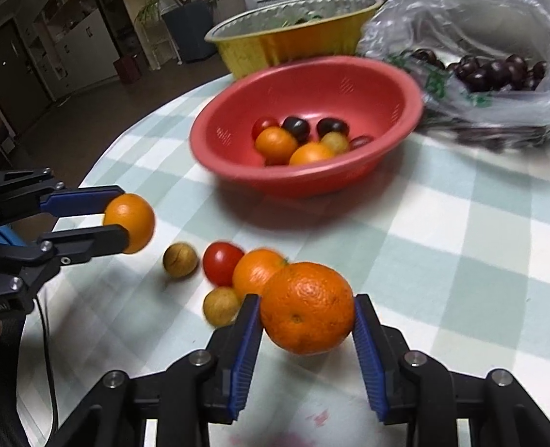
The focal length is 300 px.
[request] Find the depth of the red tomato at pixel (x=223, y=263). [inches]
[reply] Depth: 7.2 inches.
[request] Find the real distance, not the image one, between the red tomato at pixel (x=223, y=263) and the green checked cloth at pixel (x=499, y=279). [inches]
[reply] That's roughly 7.1 inches.
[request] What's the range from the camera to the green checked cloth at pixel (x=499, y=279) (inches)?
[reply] Roughly 5.8 inches.
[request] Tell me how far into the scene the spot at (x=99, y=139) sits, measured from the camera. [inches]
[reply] Around 71.9 inches.
